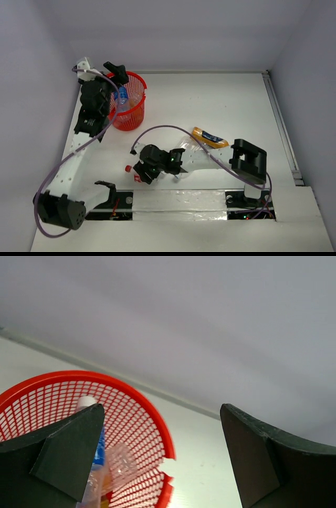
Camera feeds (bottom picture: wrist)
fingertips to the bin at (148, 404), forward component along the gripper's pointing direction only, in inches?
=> Still 4.6in.
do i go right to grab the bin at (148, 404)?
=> No
